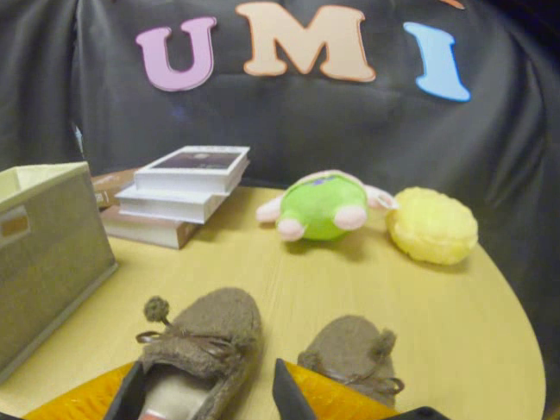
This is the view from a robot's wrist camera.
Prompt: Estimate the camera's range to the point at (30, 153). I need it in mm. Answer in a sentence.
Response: Looking through the camera, the point at (30, 153) is about 671 mm away.

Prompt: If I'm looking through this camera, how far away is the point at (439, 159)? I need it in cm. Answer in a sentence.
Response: The point at (439, 159) is at a depth of 71 cm.

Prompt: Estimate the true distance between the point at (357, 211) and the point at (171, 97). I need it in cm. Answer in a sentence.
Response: A string stretched from the point at (357, 211) to the point at (171, 97) would measure 75 cm.

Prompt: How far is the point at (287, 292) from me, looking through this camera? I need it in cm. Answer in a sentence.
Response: The point at (287, 292) has a depth from the camera of 33 cm.

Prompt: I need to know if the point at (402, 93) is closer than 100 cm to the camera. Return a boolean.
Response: true

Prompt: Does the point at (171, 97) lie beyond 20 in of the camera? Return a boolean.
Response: true

